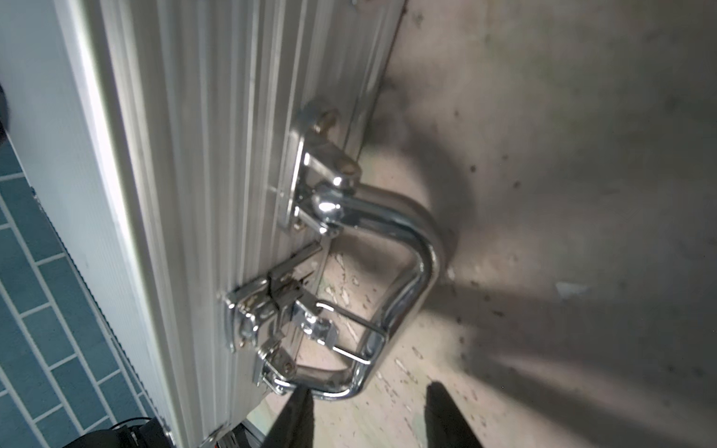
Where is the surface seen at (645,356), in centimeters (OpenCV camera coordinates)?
(6.1, 2.6, 6.9)

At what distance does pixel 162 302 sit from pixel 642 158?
0.338 ft

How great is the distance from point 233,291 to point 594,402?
0.097 m

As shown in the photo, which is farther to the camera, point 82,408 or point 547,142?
point 82,408

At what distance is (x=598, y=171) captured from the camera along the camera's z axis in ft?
0.204

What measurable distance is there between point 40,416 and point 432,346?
70.7 cm

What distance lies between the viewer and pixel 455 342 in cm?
10.2

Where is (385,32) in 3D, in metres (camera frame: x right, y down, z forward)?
(0.006, -0.043, 0.074)

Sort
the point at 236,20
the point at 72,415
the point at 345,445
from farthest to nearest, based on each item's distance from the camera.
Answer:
the point at 72,415
the point at 345,445
the point at 236,20

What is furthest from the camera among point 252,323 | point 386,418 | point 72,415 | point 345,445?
point 72,415

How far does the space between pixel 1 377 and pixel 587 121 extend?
2.435ft

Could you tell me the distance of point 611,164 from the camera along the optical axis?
60mm

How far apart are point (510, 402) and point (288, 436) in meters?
0.065

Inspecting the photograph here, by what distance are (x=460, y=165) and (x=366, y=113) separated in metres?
0.029

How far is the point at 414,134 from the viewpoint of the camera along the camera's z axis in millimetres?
84

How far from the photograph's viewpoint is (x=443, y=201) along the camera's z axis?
0.283 ft

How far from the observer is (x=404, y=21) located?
0.075 meters

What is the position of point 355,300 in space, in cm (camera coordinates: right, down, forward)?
(-0.1, 2.8, 12.8)

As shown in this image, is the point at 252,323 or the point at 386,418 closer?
the point at 252,323

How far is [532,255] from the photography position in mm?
76

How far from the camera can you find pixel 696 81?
5.0 cm

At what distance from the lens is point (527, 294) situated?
81 millimetres

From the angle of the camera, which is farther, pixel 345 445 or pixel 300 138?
pixel 345 445
